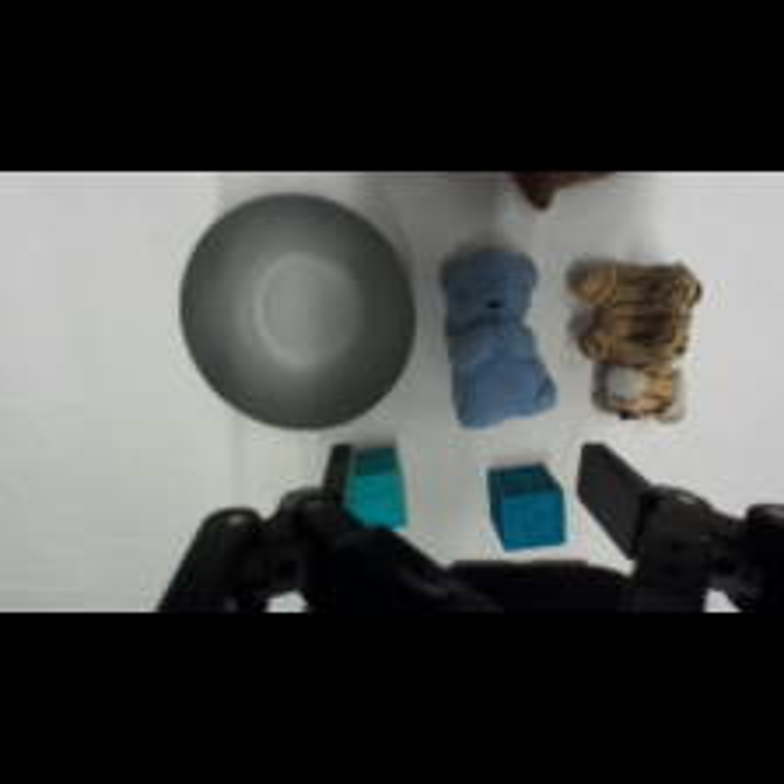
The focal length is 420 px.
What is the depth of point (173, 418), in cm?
39.3
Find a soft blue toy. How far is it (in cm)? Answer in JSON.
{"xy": [495, 337], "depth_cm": 31.0}
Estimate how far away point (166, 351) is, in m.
0.376
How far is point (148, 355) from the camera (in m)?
0.376
